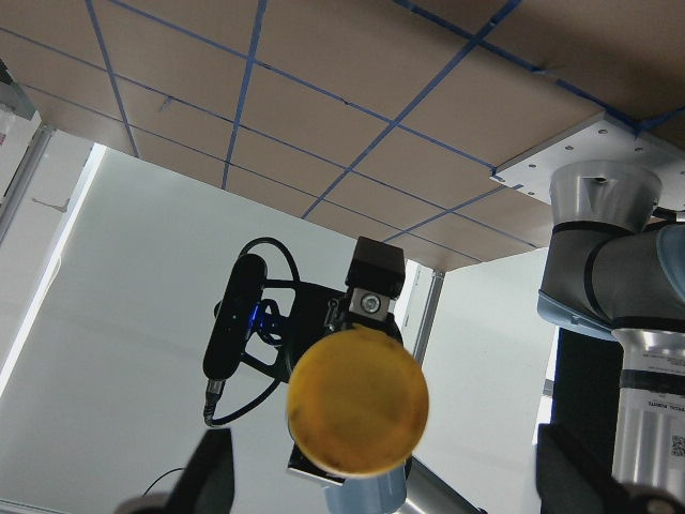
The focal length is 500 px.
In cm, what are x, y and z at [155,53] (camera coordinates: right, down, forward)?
(-29.7, -32.5, 78.5)

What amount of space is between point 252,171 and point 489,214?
555 mm

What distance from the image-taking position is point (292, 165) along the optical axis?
108.3cm

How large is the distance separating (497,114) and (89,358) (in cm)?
213.1

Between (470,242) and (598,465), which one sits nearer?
(598,465)

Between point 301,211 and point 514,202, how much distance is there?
0.614 meters

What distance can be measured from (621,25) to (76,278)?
2318 millimetres

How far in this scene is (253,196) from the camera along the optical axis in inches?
53.68

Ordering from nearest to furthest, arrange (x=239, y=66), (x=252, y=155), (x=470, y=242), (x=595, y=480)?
(x=595, y=480) < (x=239, y=66) < (x=252, y=155) < (x=470, y=242)

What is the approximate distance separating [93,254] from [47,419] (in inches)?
29.22

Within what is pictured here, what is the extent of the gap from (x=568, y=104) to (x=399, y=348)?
1.701 ft

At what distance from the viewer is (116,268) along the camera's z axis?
7.457 feet

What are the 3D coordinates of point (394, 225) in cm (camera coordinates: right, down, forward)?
(13.0, -8.5, 127.6)

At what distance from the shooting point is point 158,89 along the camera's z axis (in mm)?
906

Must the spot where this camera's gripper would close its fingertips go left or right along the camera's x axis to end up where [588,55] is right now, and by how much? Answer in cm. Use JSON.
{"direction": "right", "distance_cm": 25.5}

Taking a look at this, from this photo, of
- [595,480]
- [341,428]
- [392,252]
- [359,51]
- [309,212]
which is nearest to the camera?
[595,480]

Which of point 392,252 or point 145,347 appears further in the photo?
point 145,347

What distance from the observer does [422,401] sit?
0.236 m

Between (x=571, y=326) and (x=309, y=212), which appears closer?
(x=571, y=326)

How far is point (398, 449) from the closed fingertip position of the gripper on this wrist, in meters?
0.074

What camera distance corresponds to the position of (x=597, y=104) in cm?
61.3

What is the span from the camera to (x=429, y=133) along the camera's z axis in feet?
2.607

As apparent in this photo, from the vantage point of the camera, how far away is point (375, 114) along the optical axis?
78.7 cm

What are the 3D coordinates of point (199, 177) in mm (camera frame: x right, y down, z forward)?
(-386, -218, 1329)

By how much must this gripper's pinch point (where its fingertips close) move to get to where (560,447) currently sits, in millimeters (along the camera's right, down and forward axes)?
(45, -8, -30)

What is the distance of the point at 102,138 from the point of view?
1.244 meters

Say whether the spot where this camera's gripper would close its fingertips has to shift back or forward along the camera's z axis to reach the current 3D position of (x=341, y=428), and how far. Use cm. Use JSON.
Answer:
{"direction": "forward", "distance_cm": 6.9}
